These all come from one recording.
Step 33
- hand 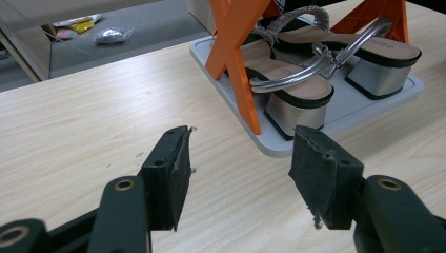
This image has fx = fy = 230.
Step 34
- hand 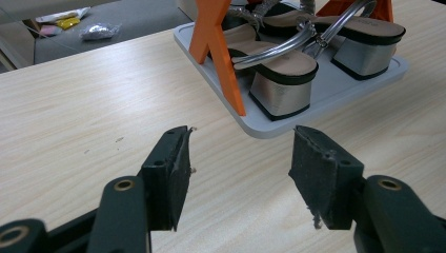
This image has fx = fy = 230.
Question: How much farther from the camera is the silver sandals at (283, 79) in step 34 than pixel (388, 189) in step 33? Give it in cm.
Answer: 14 centimetres

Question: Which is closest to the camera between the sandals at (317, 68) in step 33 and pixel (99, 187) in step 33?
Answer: The sandals at (317, 68) in step 33

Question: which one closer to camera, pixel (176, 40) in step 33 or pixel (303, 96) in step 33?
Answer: Pixel (303, 96) in step 33

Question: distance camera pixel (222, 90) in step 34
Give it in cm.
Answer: 25 centimetres

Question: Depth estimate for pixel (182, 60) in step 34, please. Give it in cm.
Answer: 33 centimetres

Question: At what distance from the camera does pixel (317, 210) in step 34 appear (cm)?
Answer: 8 centimetres

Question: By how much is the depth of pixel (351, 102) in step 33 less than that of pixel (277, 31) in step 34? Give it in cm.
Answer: 6 centimetres

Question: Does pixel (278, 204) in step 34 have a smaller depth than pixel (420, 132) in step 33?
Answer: Yep

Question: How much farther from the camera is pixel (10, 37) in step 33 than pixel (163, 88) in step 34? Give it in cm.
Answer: 93 centimetres

